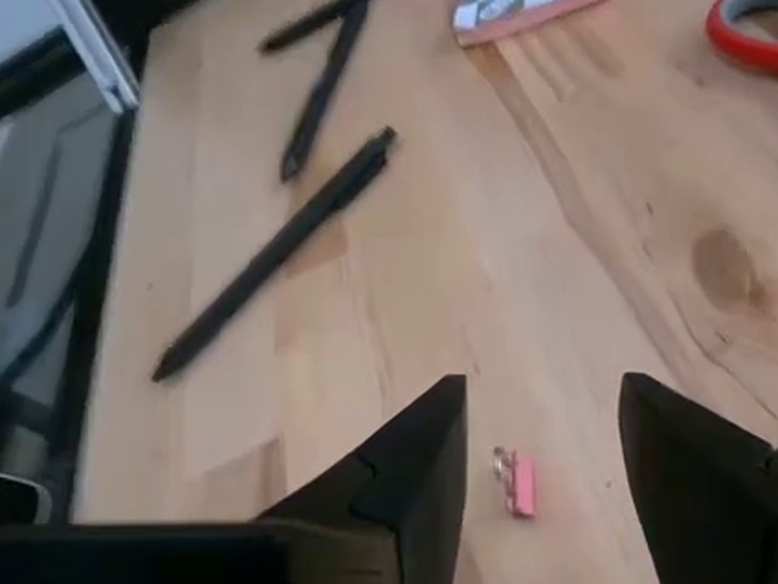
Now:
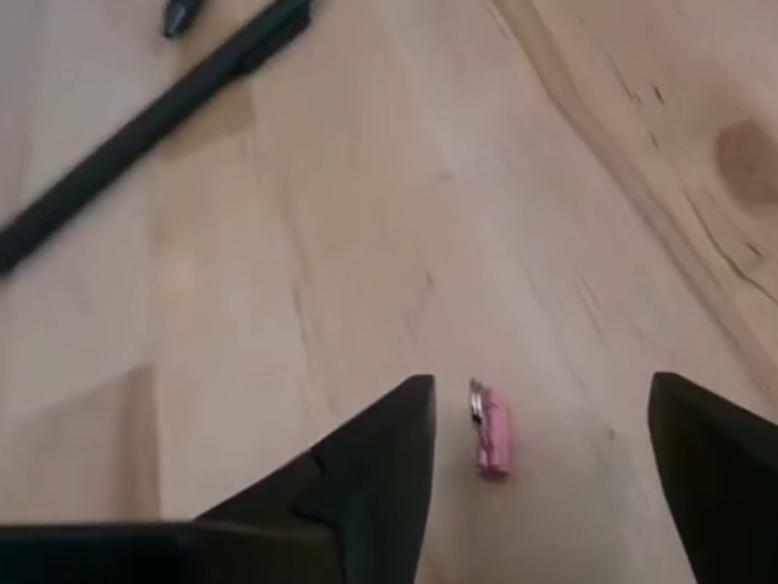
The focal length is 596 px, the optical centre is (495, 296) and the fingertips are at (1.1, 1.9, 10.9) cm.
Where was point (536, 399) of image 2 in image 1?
[551, 458]
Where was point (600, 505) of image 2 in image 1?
[599, 539]
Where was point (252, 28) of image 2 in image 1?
[343, 175]
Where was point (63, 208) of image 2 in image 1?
[215, 321]
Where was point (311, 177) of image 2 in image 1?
[389, 290]
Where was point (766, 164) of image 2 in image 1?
[733, 265]
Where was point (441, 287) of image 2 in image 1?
[484, 374]
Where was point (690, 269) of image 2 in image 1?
[671, 354]
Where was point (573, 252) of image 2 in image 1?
[581, 342]
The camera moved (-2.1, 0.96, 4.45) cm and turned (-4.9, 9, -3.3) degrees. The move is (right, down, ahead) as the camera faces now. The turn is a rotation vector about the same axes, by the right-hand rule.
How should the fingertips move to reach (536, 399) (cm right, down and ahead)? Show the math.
In image 1: (551, 458)
Lens distortion: small
Without the rotation = (551, 458) rotated by (4.9, -9, 3.3) degrees = (449, 404)
Disparity in x = 449 - 536 = -87 px
Pixels from centre = 449 - 495 = -46 px
Depth = (focal length · move right - pixels from centre · move ahead) / disparity = (596 · (-2.1) - (-46) · 4.45) / (-87) = (-1251.6 - (-204.7)) / (-87) = -1046.9 / (-87) = 12.0 cm
Right of the camera = (x - centre x) · depth / focal length = (536 - 495) · 12.0 / 596 = 0.8 cm
Down from the camera = (y - centre y) · depth / focal length = (399 - 296) · 12.0 / 596 = 2.1 cm
Offset = (right, down, depth) - fingertips = (0.8, 2.1, 12.0) - (1.1, 1.9, 10.9) = (-0.3, 0.2, 1.1) cm
If I closed now, would that point be between the fingertips? maybe
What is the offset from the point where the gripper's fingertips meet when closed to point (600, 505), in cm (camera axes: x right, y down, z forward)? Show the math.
In image 1: (599, 539)
Lens distortion: small
Without the rotation = (599, 539) rotated by (4.9, -9, 3.3) degrees = (491, 481)
Disparity in x = 491 - 600 = -109 px
Pixels from centre = 491 - 495 = -4 px
Depth = (focal length · move right - pixels from centre · move ahead) / disparity = (596 · (-2.1) - (-4) · 4.45) / (-109) = (-1251.6 - (-17.8)) / (-109) = -1233.8 / (-109) = 11.3 cm
Right of the camera = (x - centre x) · depth / focal length = (600 - 495) · 11.3 / 596 = 2.0 cm
Down from the camera = (y - centre y) · depth / focal length = (505 - 296) · 11.3 / 596 = 4.0 cm
Offset = (right, down, depth) - fingertips = (2.0, 4.0, 11.3) - (1.1, 1.9, 10.9) = (0.9, 2.1, 0.4) cm
If I closed now, would that point be between the fingertips? no
